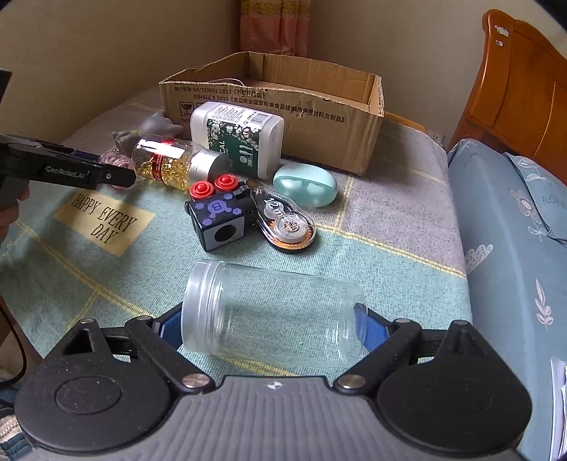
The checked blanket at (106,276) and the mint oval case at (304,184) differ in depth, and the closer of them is the checked blanket.
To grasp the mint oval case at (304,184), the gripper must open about 6 cm.
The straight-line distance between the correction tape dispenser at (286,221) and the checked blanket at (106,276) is 15 cm.
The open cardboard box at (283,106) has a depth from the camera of 24 cm.
